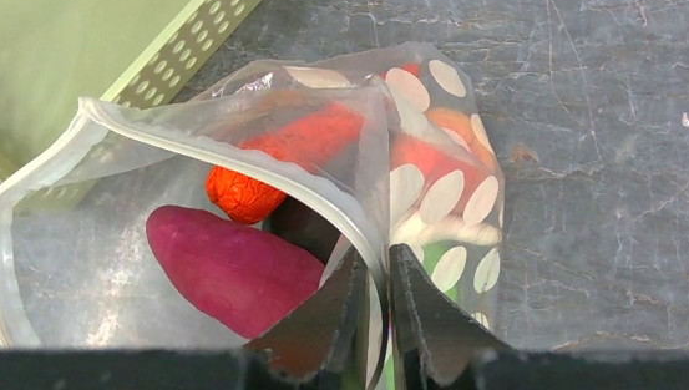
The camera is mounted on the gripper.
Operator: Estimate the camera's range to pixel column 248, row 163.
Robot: 5.7in
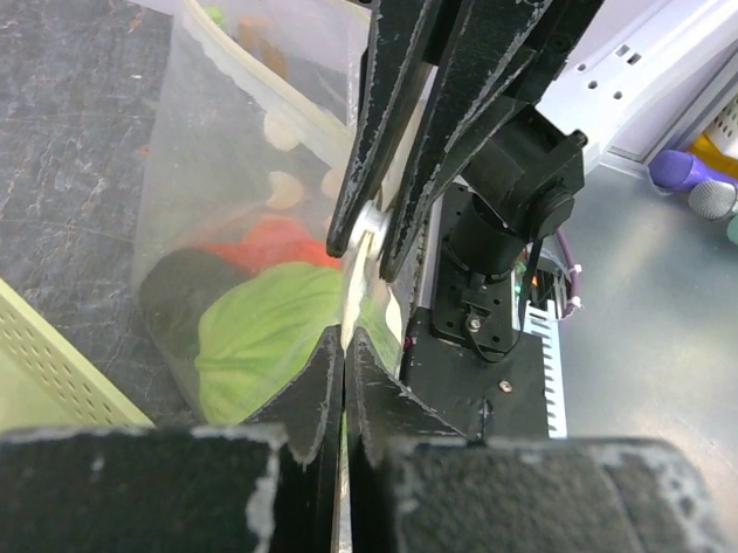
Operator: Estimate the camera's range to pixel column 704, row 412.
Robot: 17.2in
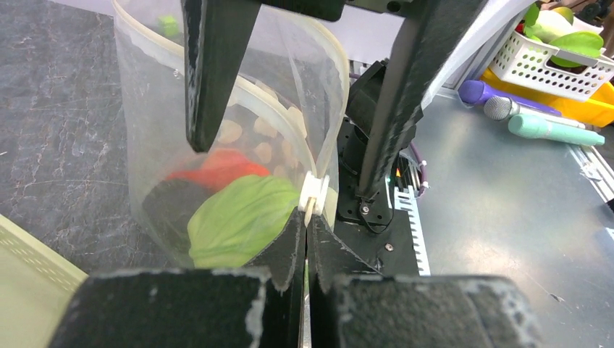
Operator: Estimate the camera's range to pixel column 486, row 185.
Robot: 19.8in
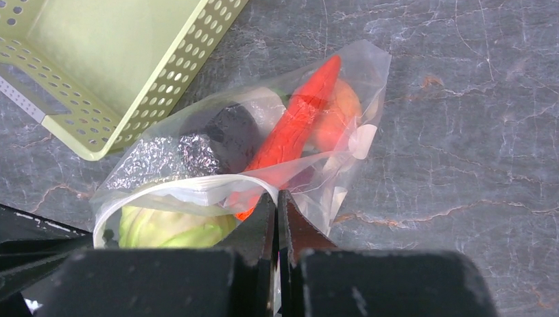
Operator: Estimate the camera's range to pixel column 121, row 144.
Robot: 10.7in
